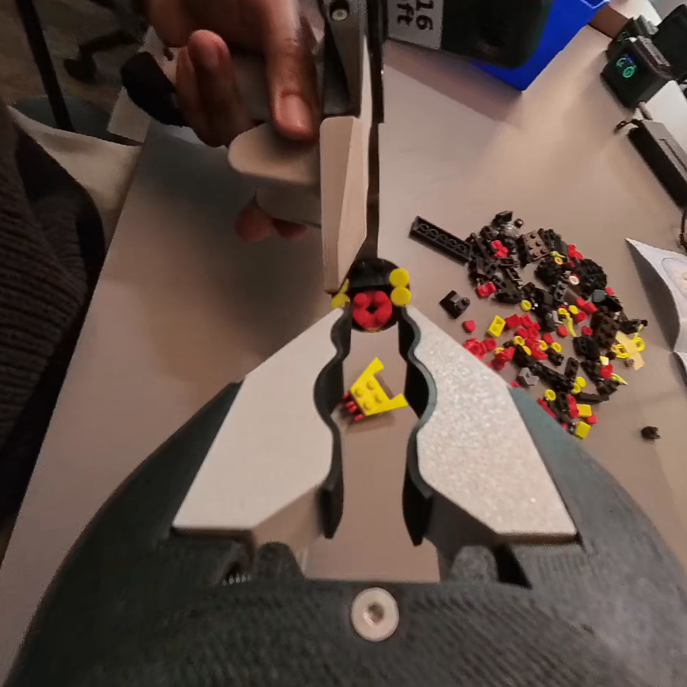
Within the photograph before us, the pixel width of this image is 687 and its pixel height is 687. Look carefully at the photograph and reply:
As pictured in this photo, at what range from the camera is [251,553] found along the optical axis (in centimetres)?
6.5

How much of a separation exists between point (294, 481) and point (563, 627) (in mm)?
45

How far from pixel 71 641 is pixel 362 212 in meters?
0.144

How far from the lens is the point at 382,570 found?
0.181 metres

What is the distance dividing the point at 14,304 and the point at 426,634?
0.163 meters

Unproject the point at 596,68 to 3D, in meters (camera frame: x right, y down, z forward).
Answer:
(0.383, -0.412, 0.556)

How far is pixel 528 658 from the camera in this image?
1.74 inches

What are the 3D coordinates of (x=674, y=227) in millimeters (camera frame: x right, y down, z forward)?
(391, -136, 427)

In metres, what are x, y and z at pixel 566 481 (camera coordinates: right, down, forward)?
(0.041, 0.025, 0.068)

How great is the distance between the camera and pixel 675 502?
253mm

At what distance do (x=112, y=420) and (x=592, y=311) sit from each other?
1.092 feet

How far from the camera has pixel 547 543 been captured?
6.0 centimetres

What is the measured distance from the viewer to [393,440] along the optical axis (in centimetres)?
20.9

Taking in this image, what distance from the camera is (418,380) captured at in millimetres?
101

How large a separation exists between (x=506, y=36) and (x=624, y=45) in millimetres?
527

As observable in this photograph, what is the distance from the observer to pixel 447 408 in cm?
8.6

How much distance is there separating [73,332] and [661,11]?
3830 millimetres

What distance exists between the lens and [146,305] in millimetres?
200
